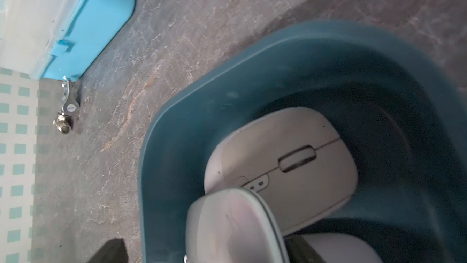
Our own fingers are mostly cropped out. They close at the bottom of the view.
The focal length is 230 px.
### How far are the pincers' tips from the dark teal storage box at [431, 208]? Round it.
I'd put it at 10cm.

